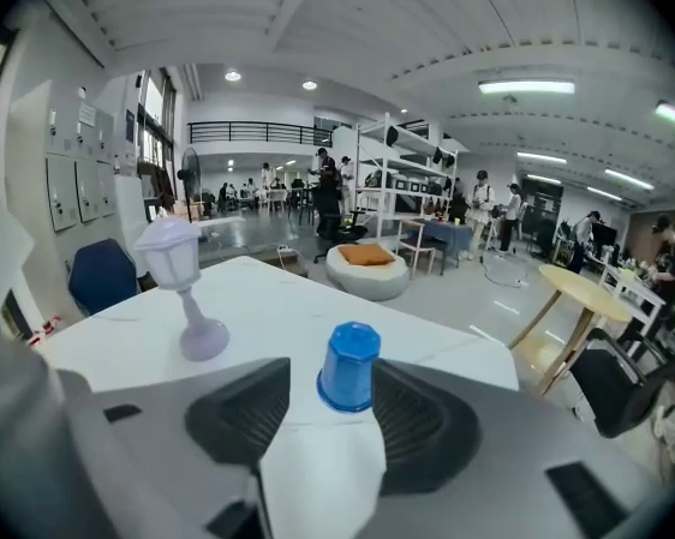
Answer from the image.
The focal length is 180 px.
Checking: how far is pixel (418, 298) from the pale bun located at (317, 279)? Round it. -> I don't see the pale bun anywhere in the frame.
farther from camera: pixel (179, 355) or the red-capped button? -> There isn't a red-capped button in this view.
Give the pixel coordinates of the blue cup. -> (350, 367)
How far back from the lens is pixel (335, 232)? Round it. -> Pixel (335, 232) sits about 8 ft away.
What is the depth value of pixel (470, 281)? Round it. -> About 7 ft from the camera.
